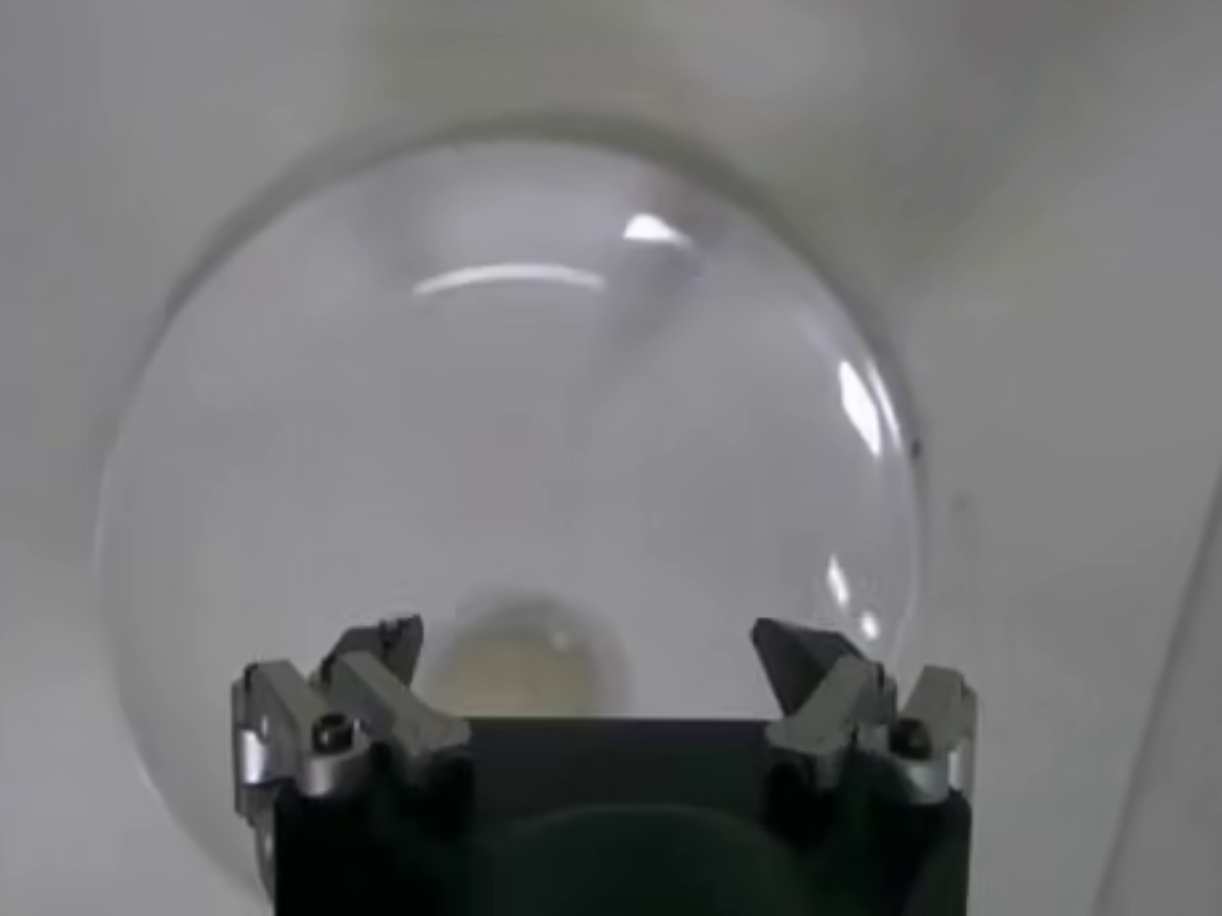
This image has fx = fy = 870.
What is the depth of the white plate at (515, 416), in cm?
34.7
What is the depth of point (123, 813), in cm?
33.6
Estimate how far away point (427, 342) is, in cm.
34.3
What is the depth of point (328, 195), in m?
0.331
